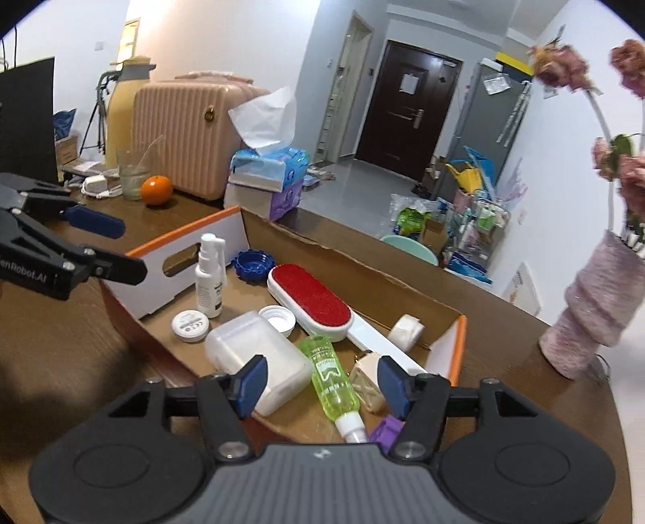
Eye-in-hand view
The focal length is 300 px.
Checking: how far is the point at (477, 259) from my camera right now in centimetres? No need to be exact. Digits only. 181
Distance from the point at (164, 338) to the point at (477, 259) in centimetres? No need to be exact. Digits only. 195
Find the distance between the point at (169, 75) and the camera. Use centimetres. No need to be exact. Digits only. 246
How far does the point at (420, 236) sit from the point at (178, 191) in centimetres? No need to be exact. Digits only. 201
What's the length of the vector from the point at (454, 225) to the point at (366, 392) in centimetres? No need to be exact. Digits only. 218
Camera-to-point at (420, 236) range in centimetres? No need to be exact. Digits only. 225
